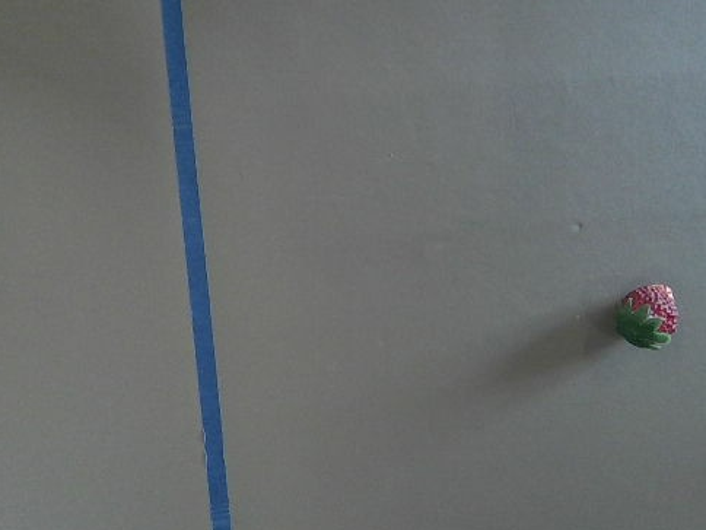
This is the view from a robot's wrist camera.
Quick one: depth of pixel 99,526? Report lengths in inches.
13.5 in

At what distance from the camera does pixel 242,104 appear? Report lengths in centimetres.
34.1 cm

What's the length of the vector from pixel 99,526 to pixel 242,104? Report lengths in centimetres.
22.7 cm

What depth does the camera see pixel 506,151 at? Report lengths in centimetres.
36.1 cm

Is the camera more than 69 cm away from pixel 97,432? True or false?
false

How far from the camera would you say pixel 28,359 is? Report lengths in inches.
13.2 in

